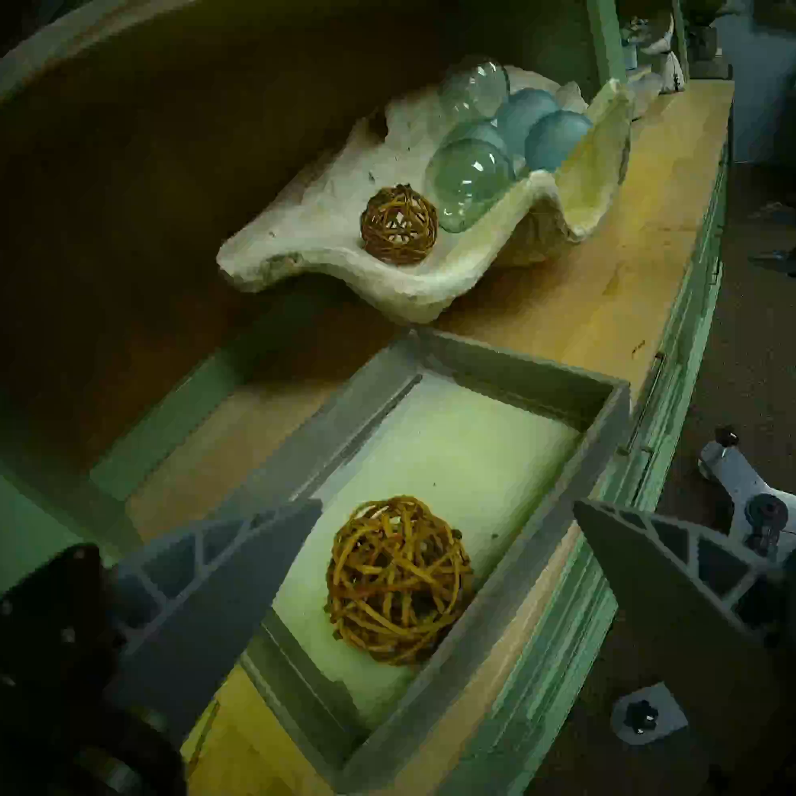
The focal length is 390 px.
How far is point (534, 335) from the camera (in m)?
0.384
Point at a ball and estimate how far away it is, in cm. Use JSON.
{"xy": [399, 579], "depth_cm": 17.8}
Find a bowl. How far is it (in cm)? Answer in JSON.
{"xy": [316, 222], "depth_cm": 39.3}
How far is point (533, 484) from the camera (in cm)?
27.0
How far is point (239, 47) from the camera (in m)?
0.364
